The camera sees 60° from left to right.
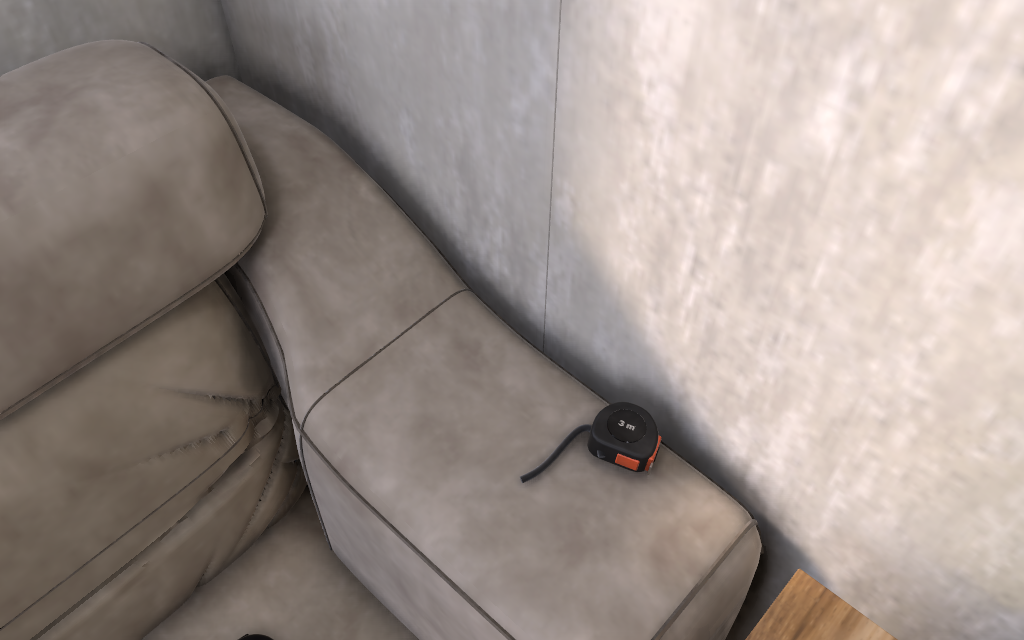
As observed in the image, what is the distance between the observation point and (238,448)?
37.60 inches

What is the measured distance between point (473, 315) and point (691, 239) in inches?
11.97

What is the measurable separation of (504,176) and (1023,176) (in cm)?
46.0

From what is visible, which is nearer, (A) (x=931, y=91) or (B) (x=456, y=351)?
(A) (x=931, y=91)

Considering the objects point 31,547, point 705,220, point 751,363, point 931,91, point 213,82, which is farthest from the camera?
point 213,82

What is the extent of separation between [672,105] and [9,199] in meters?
0.523

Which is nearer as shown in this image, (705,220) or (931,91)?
(931,91)

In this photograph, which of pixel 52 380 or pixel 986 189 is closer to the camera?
pixel 986 189

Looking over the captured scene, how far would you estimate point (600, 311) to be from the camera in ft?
2.842

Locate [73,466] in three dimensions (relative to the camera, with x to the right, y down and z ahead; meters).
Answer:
(-0.401, 0.134, 0.813)

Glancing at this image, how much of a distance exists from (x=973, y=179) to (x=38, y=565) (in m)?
0.830

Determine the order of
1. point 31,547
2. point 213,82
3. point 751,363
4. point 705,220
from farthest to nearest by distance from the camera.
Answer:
point 213,82
point 31,547
point 751,363
point 705,220

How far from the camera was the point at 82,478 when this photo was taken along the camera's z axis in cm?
82.3

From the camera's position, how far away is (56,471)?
803mm

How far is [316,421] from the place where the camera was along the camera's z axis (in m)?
0.863

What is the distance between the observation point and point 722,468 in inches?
34.51

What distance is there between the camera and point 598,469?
2.787 ft

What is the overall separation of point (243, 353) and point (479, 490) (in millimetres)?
296

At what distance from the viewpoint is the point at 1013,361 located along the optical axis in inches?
22.56

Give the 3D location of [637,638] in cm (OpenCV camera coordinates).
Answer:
(10.6, 27.0, 75.2)

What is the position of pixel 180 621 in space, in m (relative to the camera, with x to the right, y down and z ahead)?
(-0.367, 0.334, 0.985)

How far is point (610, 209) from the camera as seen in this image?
0.766 meters

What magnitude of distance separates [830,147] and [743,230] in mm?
110
